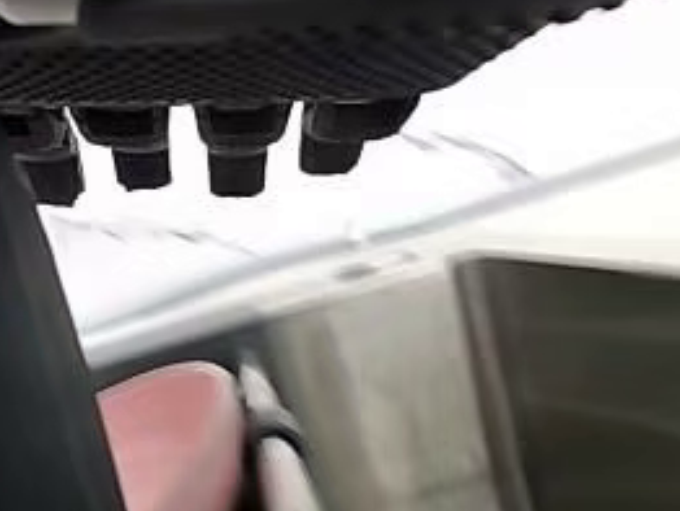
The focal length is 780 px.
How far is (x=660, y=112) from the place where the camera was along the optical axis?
417 mm

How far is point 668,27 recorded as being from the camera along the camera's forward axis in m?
0.417

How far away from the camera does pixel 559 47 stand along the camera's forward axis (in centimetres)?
41.0

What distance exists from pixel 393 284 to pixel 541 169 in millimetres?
200

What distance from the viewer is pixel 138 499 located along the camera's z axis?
9.8 centimetres

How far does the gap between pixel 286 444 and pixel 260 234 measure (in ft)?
0.908

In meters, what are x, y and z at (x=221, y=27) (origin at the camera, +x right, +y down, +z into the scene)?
(-0.010, -0.019, 0.066)

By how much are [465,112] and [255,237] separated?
118 millimetres

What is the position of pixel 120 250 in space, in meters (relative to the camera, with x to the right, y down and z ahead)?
(-0.110, -0.002, 0.384)

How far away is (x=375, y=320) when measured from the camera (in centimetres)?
23.1

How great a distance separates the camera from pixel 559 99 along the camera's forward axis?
41.1 centimetres

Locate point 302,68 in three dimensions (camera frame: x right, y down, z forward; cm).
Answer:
(-0.4, -1.8, 7.7)

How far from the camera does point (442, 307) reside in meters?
0.232

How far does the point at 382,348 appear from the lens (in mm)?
231

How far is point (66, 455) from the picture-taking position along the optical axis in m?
0.057

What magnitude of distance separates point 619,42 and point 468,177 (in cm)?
9.4

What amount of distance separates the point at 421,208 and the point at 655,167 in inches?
4.28

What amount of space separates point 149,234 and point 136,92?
31.5 cm
